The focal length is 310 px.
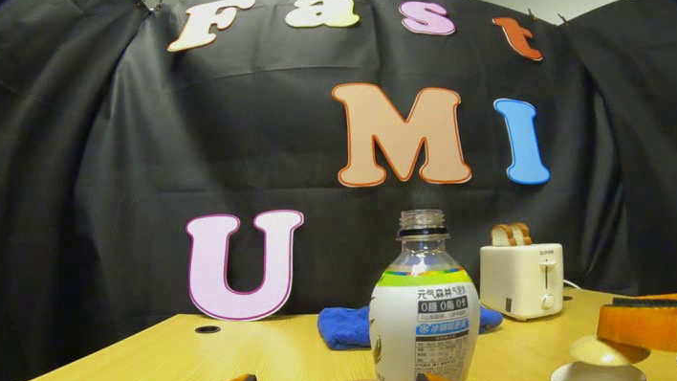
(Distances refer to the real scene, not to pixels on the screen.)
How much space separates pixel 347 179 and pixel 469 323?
602mm

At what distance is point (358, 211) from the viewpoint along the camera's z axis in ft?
2.35

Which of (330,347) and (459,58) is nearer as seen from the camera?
(330,347)

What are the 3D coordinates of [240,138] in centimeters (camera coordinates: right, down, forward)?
(-24.4, -15.7, 74.0)

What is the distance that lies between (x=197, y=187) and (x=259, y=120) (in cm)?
24.6

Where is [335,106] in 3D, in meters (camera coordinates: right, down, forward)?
(-0.009, -0.251, 0.776)

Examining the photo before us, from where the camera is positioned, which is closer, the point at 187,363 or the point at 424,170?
the point at 187,363

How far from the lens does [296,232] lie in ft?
2.29

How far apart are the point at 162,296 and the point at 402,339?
0.71 m

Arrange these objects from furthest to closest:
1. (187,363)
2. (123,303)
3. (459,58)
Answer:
1. (459,58)
2. (123,303)
3. (187,363)

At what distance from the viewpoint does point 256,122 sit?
2.468 ft

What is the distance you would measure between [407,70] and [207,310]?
0.90 meters

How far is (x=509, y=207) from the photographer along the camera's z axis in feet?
2.47

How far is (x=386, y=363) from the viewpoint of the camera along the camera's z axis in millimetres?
139

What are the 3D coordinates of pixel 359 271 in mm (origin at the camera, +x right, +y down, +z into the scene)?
(48, 212, 686)

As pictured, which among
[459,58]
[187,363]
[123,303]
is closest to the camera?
[187,363]

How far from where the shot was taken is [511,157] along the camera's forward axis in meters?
0.79

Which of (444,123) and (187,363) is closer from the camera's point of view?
(187,363)

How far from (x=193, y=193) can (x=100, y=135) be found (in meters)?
0.40

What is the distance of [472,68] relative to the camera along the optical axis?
0.85 m

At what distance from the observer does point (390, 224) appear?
715 millimetres

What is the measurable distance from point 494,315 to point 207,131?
79.8 centimetres

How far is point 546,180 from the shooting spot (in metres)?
0.77
